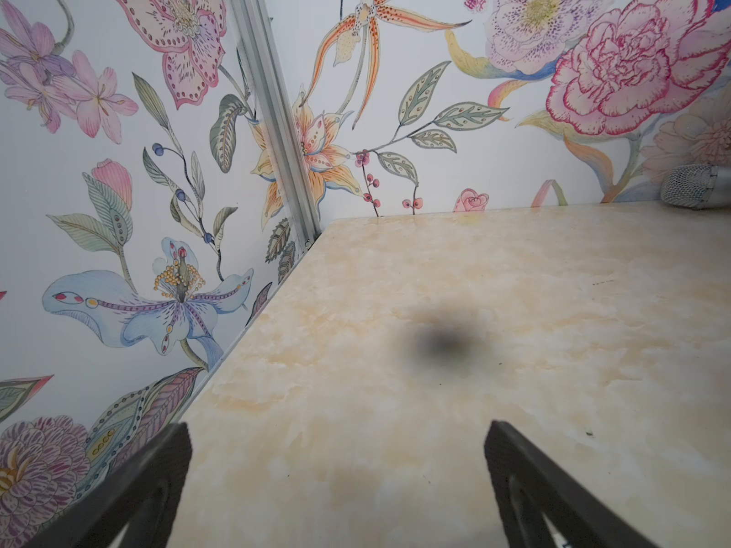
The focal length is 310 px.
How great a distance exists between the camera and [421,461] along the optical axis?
208 mm

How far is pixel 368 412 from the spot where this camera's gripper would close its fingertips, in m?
0.155

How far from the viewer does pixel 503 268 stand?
14.03 inches

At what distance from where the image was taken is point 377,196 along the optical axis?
0.522 metres

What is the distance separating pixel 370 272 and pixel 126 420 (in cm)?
29.8

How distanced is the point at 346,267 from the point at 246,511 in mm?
277

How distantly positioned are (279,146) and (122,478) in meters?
0.489

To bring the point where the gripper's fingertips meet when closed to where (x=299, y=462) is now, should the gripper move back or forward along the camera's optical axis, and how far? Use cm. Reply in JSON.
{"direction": "forward", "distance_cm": 12.1}

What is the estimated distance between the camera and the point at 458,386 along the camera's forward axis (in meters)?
0.248

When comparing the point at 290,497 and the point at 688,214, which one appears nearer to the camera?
the point at 290,497

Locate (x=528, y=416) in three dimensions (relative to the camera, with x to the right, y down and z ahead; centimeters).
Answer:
(11.0, 9.0, 22.2)

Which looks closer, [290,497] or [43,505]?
[290,497]

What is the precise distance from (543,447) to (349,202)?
426 mm

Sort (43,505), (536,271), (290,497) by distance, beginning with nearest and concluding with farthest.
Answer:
(290,497) → (43,505) → (536,271)

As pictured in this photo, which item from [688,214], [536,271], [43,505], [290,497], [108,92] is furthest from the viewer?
[688,214]

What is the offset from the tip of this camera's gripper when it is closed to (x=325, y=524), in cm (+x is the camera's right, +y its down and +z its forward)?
(-1.6, 9.3, 9.0)

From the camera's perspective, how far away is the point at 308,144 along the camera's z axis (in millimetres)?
504

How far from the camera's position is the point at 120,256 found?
0.890 ft

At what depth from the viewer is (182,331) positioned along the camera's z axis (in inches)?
13.24

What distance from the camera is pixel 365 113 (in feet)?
1.506

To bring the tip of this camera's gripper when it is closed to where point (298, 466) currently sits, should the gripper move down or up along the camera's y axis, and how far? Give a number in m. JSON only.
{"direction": "down", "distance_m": 0.078}

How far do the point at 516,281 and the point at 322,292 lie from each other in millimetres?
216

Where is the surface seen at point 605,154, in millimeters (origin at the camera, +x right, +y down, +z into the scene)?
(300, -143, 412)

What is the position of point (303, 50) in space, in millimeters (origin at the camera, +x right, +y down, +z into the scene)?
(-92, -306, 434)

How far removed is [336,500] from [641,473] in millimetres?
174

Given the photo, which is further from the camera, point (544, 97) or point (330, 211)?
point (330, 211)

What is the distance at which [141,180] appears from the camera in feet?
0.942
